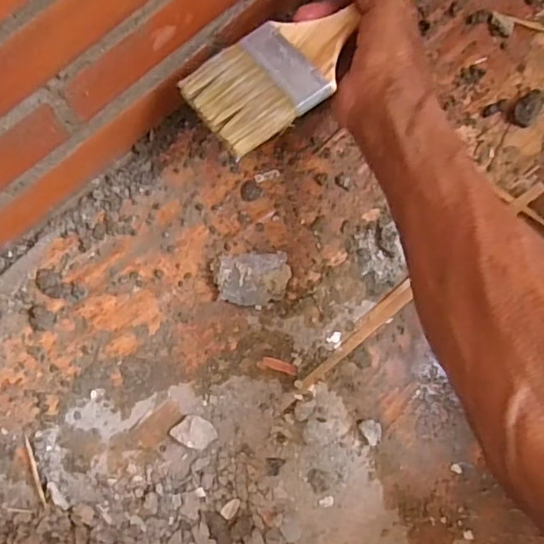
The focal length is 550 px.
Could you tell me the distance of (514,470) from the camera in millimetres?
258

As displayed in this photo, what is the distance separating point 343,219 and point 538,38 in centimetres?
24.0

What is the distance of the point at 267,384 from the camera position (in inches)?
18.25

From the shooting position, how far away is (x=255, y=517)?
0.444 m

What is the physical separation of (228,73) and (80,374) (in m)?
0.268

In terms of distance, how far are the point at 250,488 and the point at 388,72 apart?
334 mm

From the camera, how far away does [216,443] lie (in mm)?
452

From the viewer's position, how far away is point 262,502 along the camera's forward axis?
0.448 meters

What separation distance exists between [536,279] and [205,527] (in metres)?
0.318

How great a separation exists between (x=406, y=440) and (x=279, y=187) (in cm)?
24.5

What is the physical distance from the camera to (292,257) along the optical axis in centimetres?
48.2

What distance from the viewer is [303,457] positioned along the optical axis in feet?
1.505

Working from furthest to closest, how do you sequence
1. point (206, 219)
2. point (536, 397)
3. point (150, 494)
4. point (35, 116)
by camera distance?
1. point (206, 219)
2. point (150, 494)
3. point (35, 116)
4. point (536, 397)

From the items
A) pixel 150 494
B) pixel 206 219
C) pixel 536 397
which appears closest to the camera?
pixel 536 397

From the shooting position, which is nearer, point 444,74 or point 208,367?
point 208,367

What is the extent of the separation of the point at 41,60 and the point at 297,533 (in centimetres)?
39.7

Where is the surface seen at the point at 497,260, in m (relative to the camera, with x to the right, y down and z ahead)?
(0.117, -0.004, 0.300)

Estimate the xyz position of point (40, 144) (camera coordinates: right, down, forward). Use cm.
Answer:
(-16.5, -8.8, 38.5)

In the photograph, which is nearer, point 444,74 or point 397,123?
point 397,123

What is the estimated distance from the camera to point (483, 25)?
0.522m

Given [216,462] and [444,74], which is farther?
[444,74]

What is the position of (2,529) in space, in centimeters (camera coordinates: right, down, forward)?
(-21.9, 21.0, 41.4)

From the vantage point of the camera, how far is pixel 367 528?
1.505 feet
